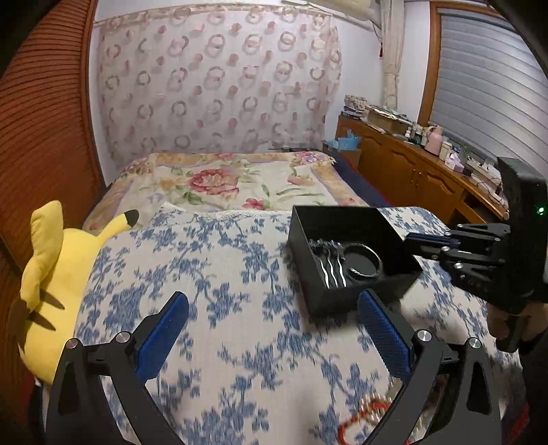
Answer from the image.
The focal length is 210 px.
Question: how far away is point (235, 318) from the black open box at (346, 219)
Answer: Point (235, 318) lies at a distance from the black open box at (346, 219) of about 0.196 m.

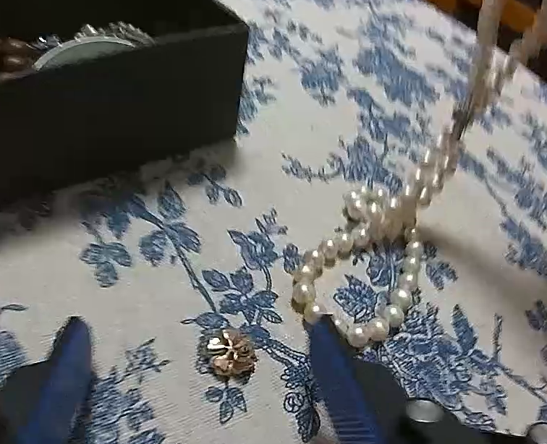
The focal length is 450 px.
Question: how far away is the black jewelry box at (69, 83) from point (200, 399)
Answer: The black jewelry box at (69, 83) lies at a distance from point (200, 399) of about 0.109 m.

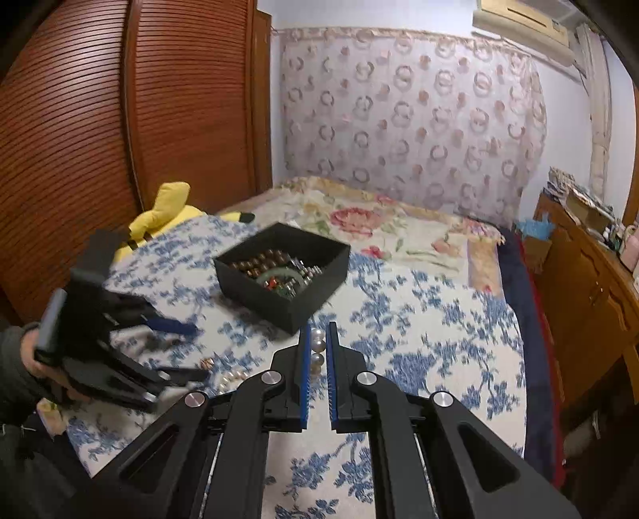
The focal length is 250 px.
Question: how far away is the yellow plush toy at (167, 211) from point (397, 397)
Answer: The yellow plush toy at (167, 211) lies at a distance from point (397, 397) of about 0.787 m.

